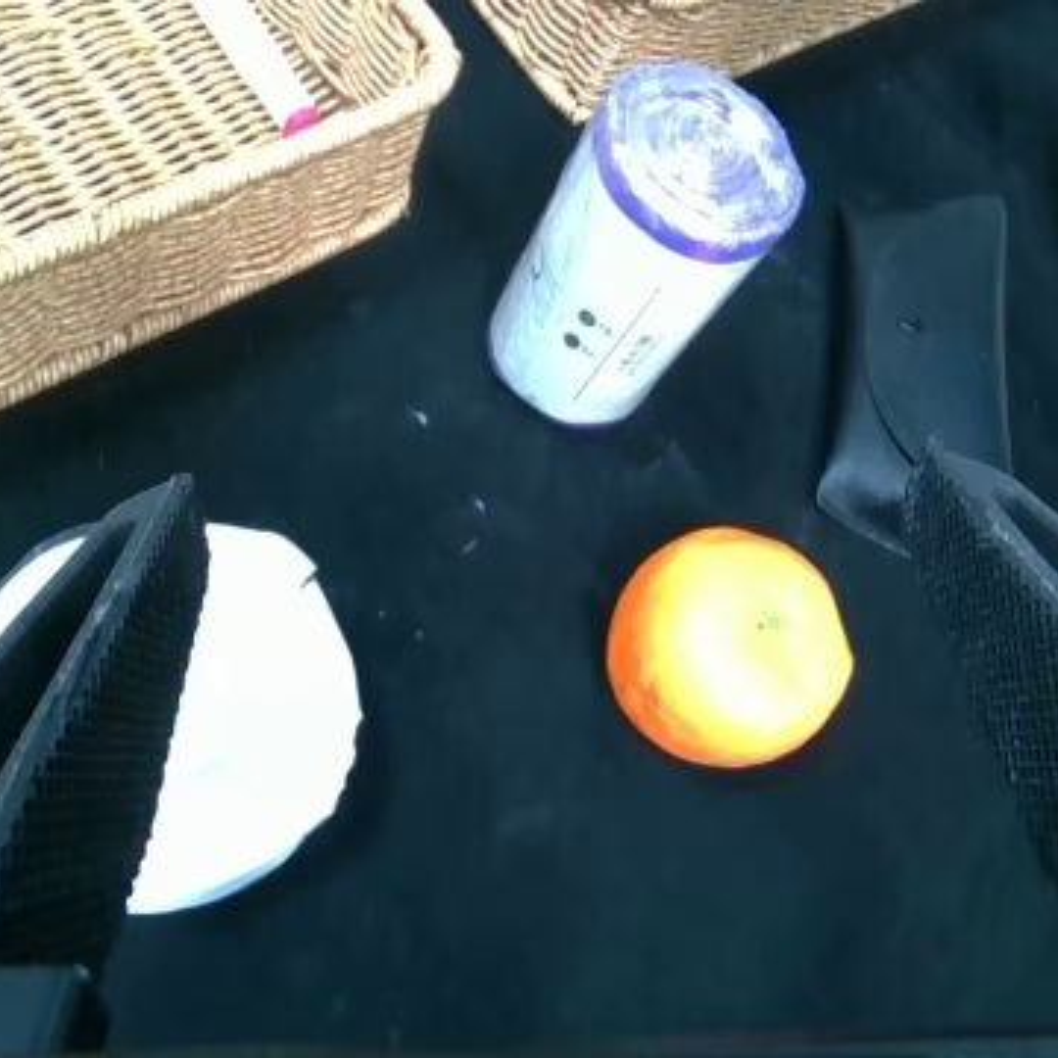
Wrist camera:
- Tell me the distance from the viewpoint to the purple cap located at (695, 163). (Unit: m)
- 0.259 metres
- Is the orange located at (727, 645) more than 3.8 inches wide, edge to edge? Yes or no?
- No
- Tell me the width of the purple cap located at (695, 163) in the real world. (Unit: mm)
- 62 millimetres
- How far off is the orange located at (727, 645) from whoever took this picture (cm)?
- 28.0 centimetres
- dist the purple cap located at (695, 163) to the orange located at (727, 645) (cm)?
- 13.7 centimetres
